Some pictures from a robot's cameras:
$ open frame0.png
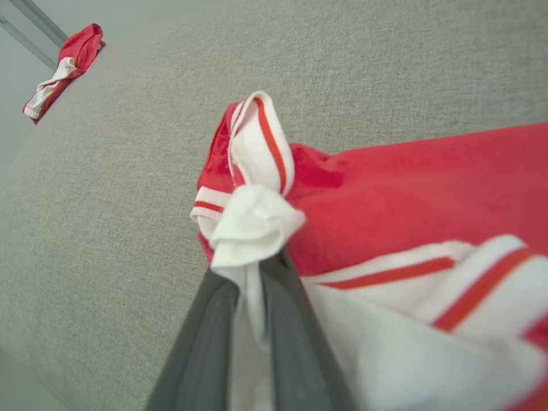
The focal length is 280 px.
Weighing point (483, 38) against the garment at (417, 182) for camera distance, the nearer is the garment at (417, 182).
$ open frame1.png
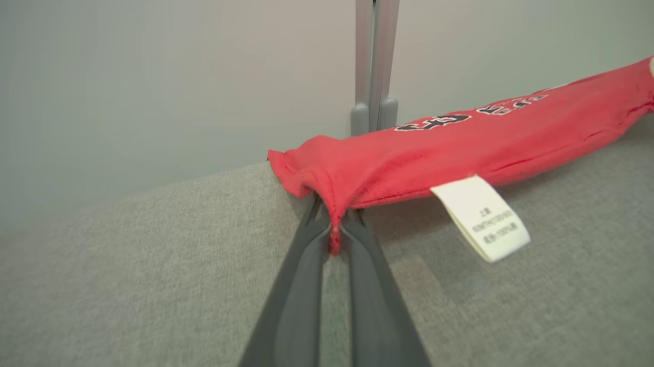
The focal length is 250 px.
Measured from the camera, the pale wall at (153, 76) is 14.9 in away.
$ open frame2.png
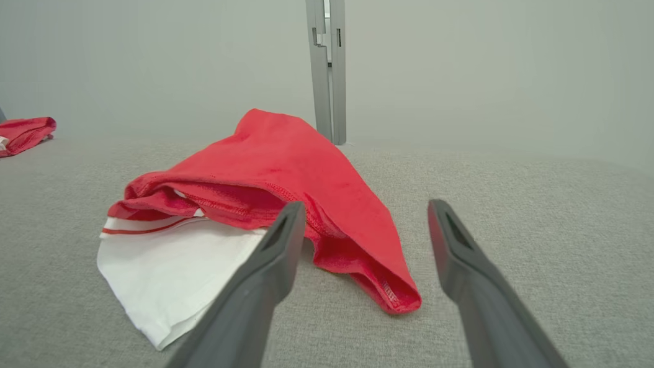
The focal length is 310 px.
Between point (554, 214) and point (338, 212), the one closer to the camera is point (338, 212).
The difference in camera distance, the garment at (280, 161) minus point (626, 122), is -13.4 in.
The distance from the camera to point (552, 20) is 21.8 in.
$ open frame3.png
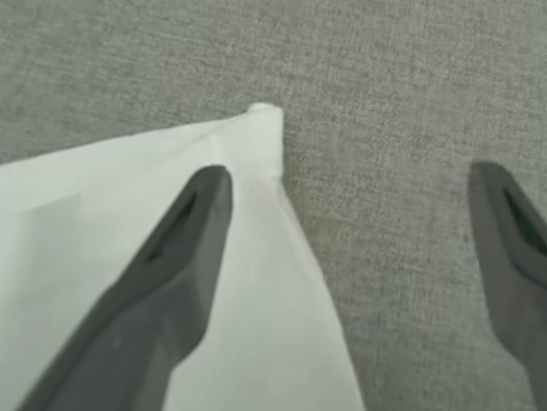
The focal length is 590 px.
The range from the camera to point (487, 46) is 6.3 in.
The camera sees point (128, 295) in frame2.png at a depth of 9.2 in.
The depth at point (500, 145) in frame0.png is 5.6 in.
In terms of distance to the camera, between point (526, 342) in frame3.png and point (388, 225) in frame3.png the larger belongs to point (388, 225) in frame3.png.
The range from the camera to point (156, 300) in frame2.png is 8.8 in.
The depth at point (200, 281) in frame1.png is 5.2 in.
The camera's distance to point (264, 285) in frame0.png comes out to 3.0 in.
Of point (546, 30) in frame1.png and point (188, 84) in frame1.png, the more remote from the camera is point (546, 30) in frame1.png.
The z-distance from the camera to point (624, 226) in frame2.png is 10.7 in.
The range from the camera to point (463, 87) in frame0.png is 6.7 in.
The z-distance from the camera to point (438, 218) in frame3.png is 5.8 in.
